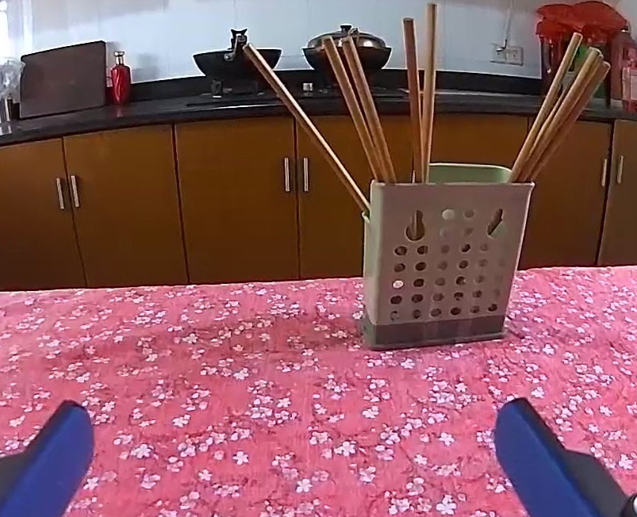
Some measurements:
**Question:** The point at (189, 399) is how far from the camera?
A. 34.3 centimetres
B. 20.8 centimetres
**Answer:** A

**Question:** I want to know how far the point at (197, 381) is from the point at (226, 458).
A. 78.5 centimetres
B. 9.1 centimetres
C. 38.2 centimetres
D. 18.6 centimetres
**Answer:** B

**Question:** Depth estimate for the point at (201, 185), please.
A. 153.7 centimetres
B. 101.9 centimetres
**Answer:** A

